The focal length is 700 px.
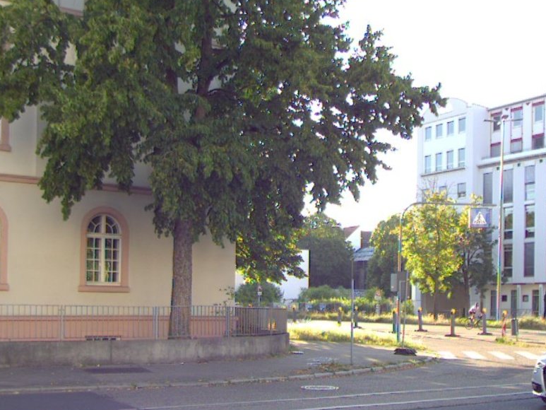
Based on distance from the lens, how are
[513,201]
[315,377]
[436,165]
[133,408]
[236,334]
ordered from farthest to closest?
[436,165] > [513,201] > [236,334] > [315,377] > [133,408]

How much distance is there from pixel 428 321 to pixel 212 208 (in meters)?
34.4

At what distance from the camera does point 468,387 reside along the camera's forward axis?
41.7ft

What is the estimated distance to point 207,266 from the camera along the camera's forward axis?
22.5 m

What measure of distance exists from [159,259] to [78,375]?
817 centimetres

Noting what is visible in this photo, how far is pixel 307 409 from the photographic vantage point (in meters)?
9.83

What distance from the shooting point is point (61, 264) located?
20.2 meters

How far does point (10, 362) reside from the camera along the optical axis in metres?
15.0

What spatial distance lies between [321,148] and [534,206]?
55778 millimetres

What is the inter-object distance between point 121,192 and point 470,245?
2090 inches

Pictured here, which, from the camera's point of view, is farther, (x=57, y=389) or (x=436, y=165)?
(x=436, y=165)

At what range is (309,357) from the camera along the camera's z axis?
62.3ft

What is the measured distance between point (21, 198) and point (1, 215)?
737 mm

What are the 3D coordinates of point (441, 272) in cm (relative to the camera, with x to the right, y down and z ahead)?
(1603, 626, 6628)

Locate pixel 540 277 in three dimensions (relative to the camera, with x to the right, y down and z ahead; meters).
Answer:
(26.05, 6.84, 67.85)

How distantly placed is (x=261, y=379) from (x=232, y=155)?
5094mm

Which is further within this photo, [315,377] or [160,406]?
[315,377]

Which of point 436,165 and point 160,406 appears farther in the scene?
point 436,165

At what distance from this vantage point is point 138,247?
21403 mm

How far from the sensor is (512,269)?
226 feet

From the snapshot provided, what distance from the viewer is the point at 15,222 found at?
19.6 m

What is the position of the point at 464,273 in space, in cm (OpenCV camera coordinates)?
(1977, 689, 7212)

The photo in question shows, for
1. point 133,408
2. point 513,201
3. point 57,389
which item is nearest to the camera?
point 133,408
